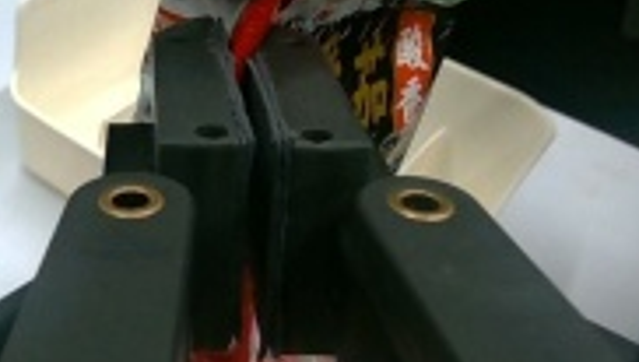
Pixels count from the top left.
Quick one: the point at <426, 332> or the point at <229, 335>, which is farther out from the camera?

The point at <229, 335>

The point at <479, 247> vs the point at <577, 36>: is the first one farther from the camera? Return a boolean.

False

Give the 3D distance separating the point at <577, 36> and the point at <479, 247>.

807mm

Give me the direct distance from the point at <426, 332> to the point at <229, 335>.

32mm

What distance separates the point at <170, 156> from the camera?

81mm

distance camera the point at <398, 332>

69mm

